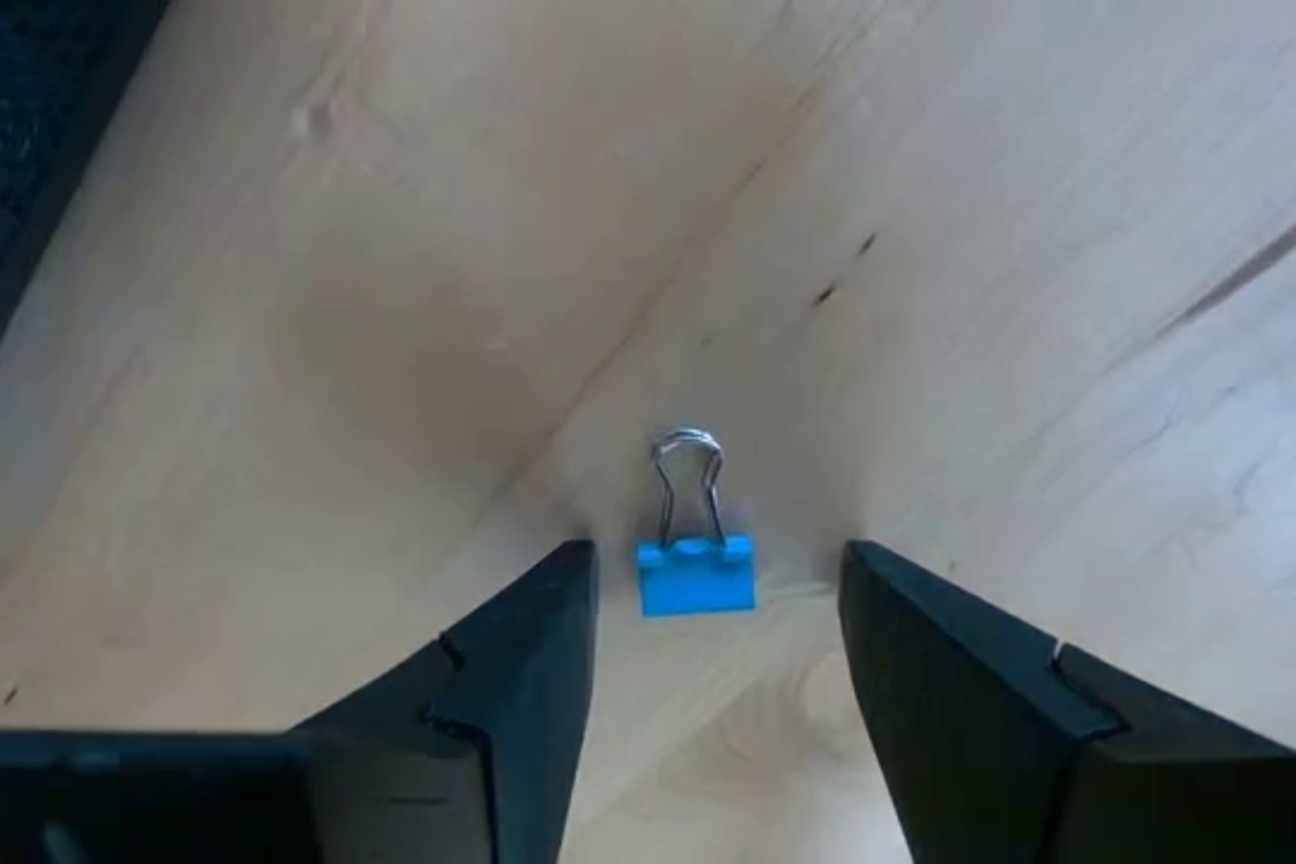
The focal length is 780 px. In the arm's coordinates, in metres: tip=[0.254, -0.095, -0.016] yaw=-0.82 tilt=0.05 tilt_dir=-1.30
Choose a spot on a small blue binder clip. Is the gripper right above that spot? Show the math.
Small blue binder clip: at (697, 567)
Where the gripper would land: (697, 575)
Error right in the image: about -0.001 m
Error up in the image: about 0.004 m
Image right, in the arm's axes = (cos(yaw), sin(yaw)) = (cos(-0.82), sin(-0.82)) = (0.682, -0.731)
Image up, in the arm's axes = (-sin(yaw), cos(yaw)) = (0.731, 0.682)
Move = error right * image right + error up * image up = -0.001 * (0.682, -0.731) + 0.004 * (0.731, 0.682) = (0.002, 0.003) m
Target = tip + move = (0.254, -0.095) + (0.002, 0.003) = (0.256, -0.092) m
Distance to move = sqrt(0.002^2 + 0.003^2) = 0.004 m
Lined up (within 0.02 m)? 0.004 < 0.02, so yes
